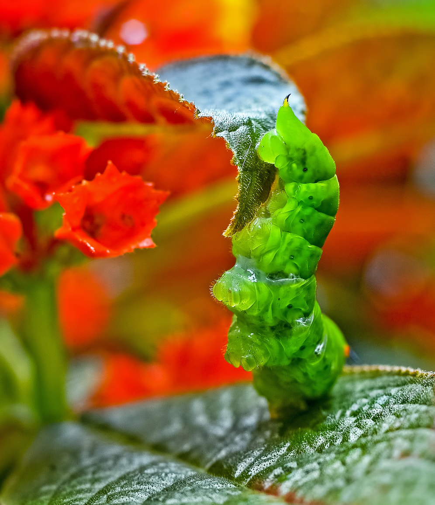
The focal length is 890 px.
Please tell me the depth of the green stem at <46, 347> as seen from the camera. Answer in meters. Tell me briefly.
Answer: Depth: 0.135 m.
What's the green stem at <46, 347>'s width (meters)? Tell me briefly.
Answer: Roughly 0.005 m.
